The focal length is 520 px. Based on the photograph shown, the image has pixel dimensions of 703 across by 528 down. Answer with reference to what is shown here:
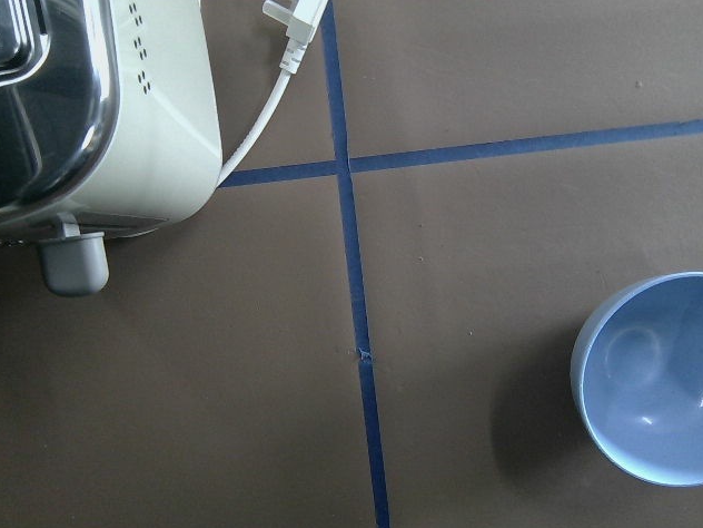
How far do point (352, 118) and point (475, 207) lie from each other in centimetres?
10.4

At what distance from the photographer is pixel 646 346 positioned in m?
0.363

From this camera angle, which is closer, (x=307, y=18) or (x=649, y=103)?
(x=307, y=18)

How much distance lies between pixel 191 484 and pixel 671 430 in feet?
1.119

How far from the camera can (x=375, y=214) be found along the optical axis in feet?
1.176

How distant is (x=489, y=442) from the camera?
37.0cm

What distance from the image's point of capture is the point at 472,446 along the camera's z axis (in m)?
0.370

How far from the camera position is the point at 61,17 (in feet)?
0.551

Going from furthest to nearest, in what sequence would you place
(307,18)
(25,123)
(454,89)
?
(454,89) > (307,18) > (25,123)

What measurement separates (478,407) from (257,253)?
19.1cm

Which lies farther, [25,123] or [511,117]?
[511,117]

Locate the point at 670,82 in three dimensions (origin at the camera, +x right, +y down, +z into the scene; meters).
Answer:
(0.217, -0.123, 0.352)

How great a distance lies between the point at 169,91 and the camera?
9.22 inches

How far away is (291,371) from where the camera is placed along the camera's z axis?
14.41 inches

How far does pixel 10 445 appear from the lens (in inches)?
14.52

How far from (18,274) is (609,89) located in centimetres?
42.7

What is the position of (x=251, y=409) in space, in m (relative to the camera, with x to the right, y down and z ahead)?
(-0.071, 0.103, 0.368)

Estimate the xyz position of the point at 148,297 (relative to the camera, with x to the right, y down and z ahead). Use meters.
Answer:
(-0.142, 0.024, 0.362)

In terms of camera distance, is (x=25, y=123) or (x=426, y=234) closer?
(x=25, y=123)

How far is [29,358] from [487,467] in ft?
1.101

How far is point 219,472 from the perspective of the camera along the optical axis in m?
0.371

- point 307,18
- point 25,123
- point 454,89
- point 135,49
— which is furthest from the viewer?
point 454,89

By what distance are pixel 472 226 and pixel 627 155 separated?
0.383ft
